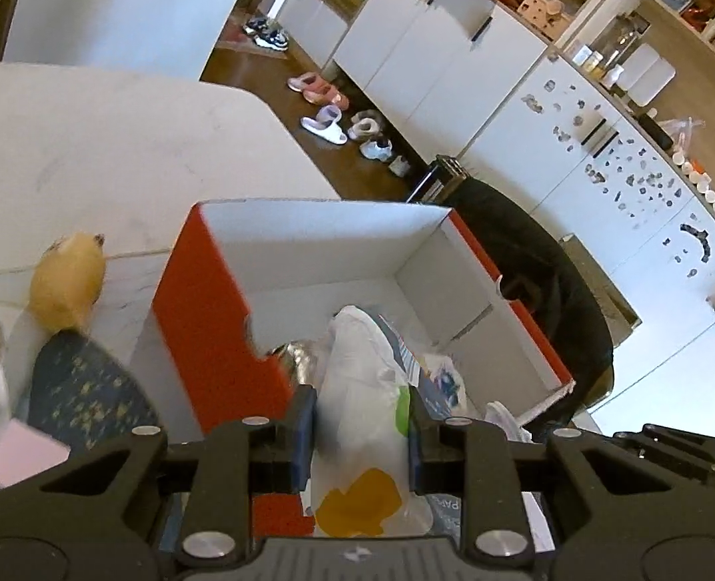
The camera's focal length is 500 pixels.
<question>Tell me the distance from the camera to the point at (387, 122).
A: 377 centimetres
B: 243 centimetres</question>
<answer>B</answer>
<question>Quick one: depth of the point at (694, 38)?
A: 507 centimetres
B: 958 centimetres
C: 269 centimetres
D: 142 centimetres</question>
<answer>D</answer>
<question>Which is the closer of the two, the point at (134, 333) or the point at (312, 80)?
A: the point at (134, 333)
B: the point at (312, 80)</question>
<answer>A</answer>
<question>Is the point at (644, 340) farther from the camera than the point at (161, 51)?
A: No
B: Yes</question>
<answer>B</answer>
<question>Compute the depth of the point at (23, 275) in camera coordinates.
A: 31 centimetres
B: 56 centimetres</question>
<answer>A</answer>
